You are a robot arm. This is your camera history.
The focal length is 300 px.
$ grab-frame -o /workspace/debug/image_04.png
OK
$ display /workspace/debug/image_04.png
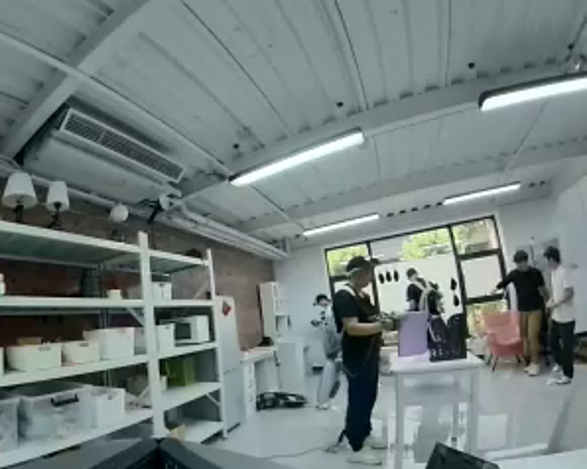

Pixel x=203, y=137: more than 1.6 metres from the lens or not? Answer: Yes.
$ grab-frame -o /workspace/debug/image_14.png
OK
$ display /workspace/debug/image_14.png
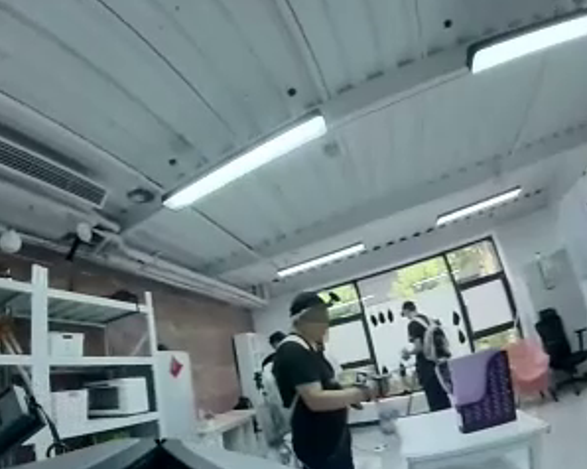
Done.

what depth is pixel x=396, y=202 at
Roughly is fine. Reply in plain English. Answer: Maybe 3.9 metres.
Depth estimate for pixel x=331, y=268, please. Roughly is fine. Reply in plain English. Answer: 5.6 metres or so.
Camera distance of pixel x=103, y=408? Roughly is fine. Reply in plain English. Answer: I'd estimate 1.5 metres.
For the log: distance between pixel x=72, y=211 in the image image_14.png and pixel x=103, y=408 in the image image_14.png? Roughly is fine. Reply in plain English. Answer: Approximately 1.5 metres.
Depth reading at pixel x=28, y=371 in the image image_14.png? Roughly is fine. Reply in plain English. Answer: Approximately 1.0 metres.
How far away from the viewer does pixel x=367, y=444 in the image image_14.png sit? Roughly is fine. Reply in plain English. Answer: About 4.0 metres from the camera.
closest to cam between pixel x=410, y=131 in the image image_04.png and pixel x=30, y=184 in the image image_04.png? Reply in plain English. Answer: Pixel x=30, y=184 in the image image_04.png, I think.
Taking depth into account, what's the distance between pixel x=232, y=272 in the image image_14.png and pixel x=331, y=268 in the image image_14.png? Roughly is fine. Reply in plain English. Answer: 1.9 metres
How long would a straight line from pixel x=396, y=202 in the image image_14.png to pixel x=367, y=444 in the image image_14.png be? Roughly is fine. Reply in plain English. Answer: ~3.3 metres
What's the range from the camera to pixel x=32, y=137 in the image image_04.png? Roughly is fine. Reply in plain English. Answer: Pixel x=32, y=137 in the image image_04.png sits about 1.7 metres away.
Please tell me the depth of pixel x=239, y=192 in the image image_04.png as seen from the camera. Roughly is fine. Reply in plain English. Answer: Close to 4.1 metres.
